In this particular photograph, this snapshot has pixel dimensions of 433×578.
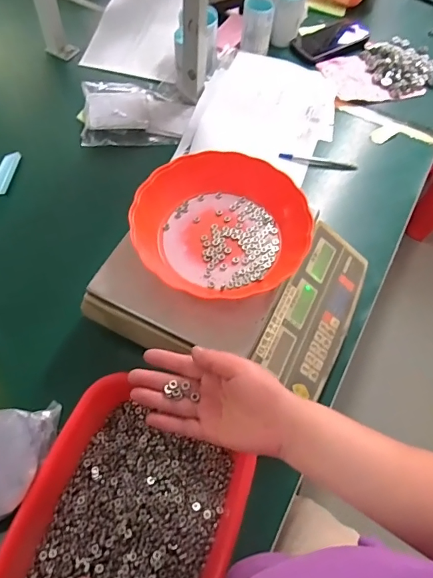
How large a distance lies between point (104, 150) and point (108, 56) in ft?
0.856

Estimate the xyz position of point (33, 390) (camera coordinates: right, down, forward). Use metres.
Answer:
(-0.279, 0.154, 0.666)

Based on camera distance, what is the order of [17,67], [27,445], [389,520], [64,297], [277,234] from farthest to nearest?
1. [17,67]
2. [64,297]
3. [277,234]
4. [27,445]
5. [389,520]

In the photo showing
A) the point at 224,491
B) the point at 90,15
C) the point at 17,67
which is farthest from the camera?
the point at 90,15

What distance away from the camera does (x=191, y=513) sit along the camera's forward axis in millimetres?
489

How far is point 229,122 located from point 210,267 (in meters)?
0.393

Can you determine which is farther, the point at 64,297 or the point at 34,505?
the point at 64,297

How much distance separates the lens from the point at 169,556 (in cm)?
47.0

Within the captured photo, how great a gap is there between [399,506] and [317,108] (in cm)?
69.7

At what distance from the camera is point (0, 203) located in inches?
27.50

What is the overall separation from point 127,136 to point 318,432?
2.086 feet

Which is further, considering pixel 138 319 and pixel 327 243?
pixel 327 243

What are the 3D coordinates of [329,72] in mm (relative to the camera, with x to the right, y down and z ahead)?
(242, -465, 921)

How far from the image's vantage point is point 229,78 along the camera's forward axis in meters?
0.829

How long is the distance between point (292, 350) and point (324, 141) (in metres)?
0.451

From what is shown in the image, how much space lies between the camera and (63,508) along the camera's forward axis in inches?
19.41

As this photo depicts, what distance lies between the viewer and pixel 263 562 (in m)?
0.456

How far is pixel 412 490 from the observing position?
1.067 feet

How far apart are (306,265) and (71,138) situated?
0.493m

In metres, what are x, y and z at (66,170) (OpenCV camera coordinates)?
(-0.261, -0.206, 0.751)

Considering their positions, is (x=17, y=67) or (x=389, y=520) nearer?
(x=389, y=520)

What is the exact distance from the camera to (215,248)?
1.778 feet

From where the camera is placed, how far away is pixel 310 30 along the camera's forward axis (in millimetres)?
978
